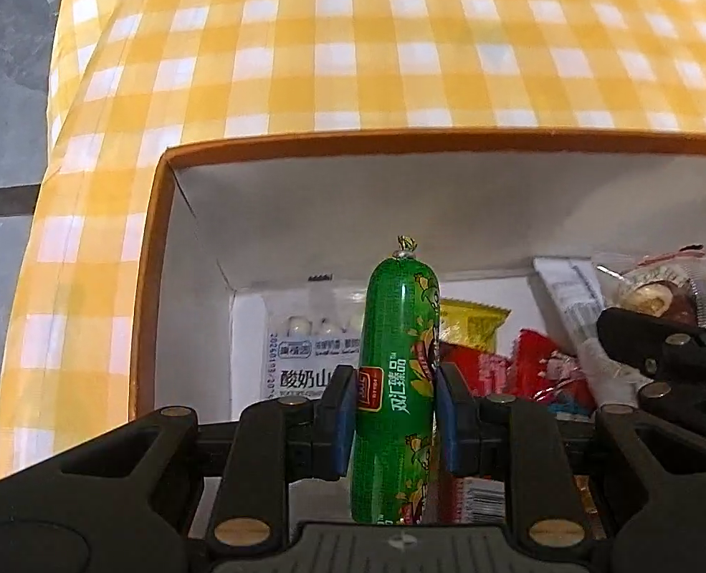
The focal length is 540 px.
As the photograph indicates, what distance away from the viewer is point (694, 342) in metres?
0.117

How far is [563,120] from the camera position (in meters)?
0.311

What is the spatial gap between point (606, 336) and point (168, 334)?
0.143m

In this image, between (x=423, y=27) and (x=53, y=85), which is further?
(x=53, y=85)

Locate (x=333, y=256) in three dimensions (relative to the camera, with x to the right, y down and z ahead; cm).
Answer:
(-0.9, -1.4, 24.0)

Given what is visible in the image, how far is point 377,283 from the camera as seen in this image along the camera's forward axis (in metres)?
0.152

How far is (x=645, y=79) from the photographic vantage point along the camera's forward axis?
1.085 feet

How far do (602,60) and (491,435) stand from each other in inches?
13.49

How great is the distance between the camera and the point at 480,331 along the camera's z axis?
9.54 inches

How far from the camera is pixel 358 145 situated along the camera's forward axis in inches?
6.76

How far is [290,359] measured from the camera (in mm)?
233

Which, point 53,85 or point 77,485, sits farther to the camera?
point 53,85

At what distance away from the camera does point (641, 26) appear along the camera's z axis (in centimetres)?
35.8

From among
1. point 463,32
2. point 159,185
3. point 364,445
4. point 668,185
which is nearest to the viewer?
point 364,445

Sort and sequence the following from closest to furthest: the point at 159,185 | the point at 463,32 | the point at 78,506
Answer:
1. the point at 78,506
2. the point at 159,185
3. the point at 463,32

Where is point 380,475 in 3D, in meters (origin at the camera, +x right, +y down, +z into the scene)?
(0.007, 0.050, 0.136)

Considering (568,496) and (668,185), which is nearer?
(568,496)

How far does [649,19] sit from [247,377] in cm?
41.8

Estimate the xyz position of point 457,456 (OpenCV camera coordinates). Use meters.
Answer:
(0.020, 0.034, 0.100)

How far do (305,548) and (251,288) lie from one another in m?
0.210

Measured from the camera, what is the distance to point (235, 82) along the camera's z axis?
0.325m

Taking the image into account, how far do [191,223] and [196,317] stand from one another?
3.6 cm

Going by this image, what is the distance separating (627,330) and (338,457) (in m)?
0.101
